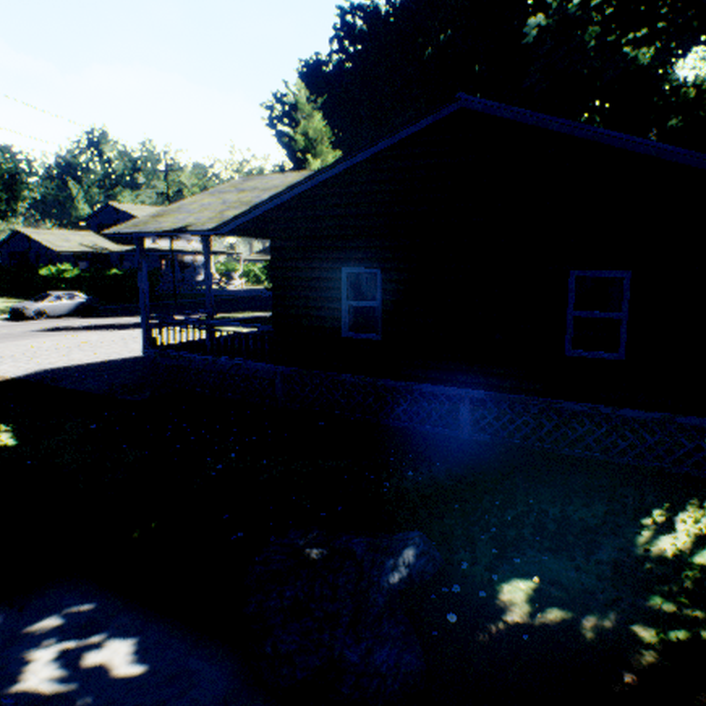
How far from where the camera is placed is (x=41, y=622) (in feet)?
23.8

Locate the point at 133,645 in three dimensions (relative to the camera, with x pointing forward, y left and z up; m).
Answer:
(6.76, 2.70, -3.63)

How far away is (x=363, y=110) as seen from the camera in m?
52.7

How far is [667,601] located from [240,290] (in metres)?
60.7

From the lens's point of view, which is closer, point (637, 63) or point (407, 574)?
point (407, 574)

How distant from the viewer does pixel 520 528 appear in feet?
23.5

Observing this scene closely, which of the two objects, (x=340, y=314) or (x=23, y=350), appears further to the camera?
(x=23, y=350)

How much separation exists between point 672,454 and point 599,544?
426cm

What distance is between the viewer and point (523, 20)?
42.8 m

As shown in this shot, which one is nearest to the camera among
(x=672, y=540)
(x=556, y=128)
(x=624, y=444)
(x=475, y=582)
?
(x=475, y=582)

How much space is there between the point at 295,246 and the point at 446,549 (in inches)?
318

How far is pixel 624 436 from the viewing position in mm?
10773

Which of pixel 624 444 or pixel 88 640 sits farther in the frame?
pixel 624 444

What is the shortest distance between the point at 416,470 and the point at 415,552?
3.06 meters

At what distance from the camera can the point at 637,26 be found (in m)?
11.2

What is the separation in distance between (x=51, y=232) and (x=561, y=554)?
206 ft

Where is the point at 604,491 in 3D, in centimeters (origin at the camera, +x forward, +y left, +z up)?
(818, -413, -225)

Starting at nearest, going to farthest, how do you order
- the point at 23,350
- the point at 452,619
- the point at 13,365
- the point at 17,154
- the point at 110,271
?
the point at 452,619, the point at 13,365, the point at 23,350, the point at 110,271, the point at 17,154

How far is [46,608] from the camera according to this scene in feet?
24.8

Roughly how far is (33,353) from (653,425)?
22.2 m

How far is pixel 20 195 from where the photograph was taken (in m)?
52.6

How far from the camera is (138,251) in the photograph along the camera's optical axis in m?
15.5

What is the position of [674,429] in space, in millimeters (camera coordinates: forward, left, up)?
(8817, -5747, -1367)
